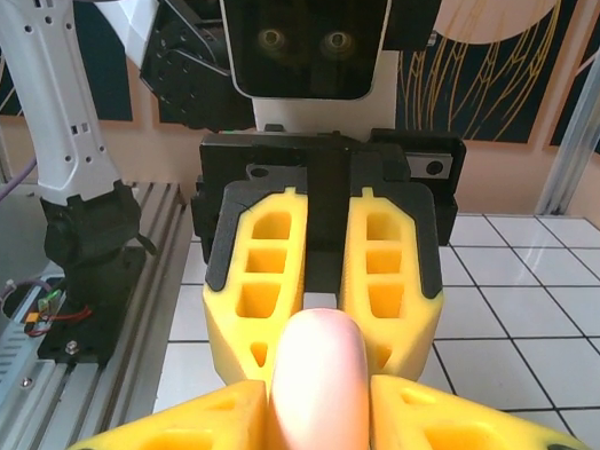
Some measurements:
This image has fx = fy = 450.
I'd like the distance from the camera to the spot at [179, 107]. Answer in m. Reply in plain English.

Measured from the camera, the spot at [179, 107] is 0.263m away.

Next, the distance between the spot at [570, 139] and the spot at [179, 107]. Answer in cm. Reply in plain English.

Straight-line distance, the spot at [570, 139] to the spot at [179, 107]: 79.6cm.

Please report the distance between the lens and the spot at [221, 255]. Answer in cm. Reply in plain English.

The distance from the camera to the spot at [221, 255] is 12.7cm.

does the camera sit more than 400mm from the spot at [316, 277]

no

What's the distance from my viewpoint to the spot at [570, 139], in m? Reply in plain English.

The depth of the spot at [570, 139] is 0.816m.

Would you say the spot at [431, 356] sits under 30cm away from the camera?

no

